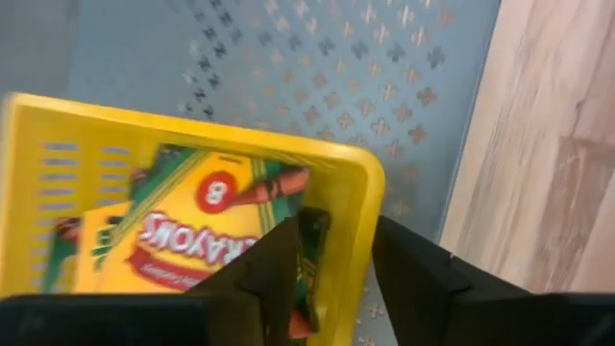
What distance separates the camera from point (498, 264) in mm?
260

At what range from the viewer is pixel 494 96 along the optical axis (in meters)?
0.255

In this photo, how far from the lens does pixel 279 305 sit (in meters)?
0.071

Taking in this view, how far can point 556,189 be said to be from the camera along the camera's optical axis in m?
0.245

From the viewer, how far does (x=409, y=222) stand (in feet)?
0.918

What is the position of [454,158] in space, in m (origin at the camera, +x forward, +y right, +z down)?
(0.266, 0.124, -0.015)

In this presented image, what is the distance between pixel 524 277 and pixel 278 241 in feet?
0.857

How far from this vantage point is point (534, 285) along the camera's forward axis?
25.2cm

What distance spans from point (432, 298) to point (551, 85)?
0.262 meters

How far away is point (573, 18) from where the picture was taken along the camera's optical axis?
23.7 centimetres

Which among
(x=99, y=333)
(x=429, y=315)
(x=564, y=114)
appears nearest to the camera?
(x=99, y=333)

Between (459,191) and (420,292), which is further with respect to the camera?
(459,191)

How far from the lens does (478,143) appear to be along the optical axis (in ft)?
0.856

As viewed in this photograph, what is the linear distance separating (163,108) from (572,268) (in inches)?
16.10

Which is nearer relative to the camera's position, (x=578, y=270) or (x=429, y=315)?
(x=429, y=315)

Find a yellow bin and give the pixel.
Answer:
(192, 135)

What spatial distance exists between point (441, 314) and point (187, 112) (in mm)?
328

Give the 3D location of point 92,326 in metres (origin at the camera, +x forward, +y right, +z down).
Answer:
(0.035, -0.025, 0.017)
